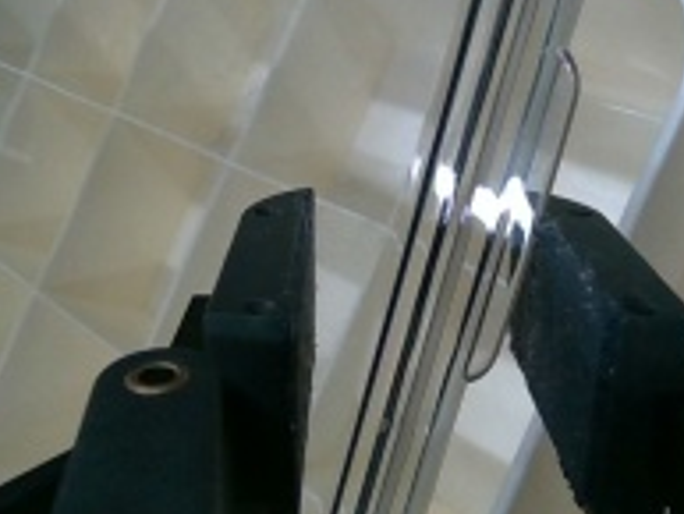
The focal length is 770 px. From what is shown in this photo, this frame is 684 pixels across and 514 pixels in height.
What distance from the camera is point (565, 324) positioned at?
8.2 cm

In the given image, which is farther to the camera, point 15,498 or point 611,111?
point 611,111

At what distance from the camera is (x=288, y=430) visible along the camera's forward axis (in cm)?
7.8

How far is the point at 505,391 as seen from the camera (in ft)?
0.69

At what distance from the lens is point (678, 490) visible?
0.07m

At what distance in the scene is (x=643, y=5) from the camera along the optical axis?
0.500 feet

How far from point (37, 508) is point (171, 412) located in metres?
0.01

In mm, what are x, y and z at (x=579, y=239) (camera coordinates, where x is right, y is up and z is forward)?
(27, 2, 88)

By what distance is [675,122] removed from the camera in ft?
0.41

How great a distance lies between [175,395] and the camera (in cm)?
7.0

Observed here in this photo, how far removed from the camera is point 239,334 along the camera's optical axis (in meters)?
0.08

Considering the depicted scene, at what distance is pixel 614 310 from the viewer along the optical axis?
73 millimetres

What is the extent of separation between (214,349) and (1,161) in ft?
0.80

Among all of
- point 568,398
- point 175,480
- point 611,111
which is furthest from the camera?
point 611,111

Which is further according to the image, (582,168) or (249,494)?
(582,168)

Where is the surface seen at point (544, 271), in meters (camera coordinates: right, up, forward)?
(0.024, -0.002, 0.090)

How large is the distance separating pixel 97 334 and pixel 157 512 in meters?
0.20

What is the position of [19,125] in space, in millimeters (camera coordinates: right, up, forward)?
(-119, 49, 282)

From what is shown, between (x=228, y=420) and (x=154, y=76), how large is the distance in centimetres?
19.7

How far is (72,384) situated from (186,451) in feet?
0.67

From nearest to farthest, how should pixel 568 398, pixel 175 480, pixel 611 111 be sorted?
1. pixel 175 480
2. pixel 568 398
3. pixel 611 111

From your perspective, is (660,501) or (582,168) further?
(582,168)

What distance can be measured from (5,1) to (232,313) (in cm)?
25.7
